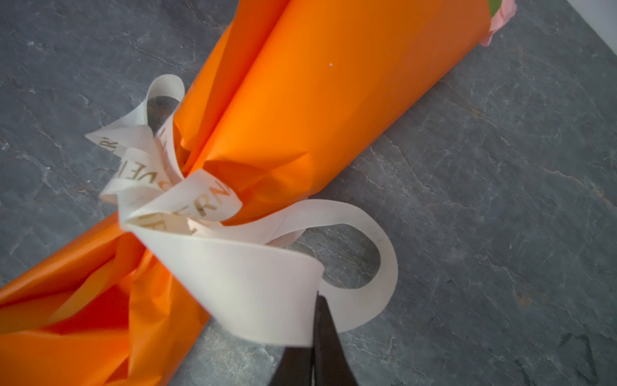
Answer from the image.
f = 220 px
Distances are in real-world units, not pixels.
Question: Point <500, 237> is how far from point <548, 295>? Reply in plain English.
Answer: Best guess: 6.9 centimeters.

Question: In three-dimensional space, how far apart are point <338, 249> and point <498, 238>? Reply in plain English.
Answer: Around 16.3 centimeters.

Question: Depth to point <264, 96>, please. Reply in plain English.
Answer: Around 10.8 centimeters.

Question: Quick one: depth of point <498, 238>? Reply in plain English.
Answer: Looks like 21.7 centimeters.

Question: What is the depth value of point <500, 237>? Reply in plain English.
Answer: The camera is 21.7 centimeters from point <500, 237>.

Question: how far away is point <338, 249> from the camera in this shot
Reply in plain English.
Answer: Looks like 19.8 centimeters.

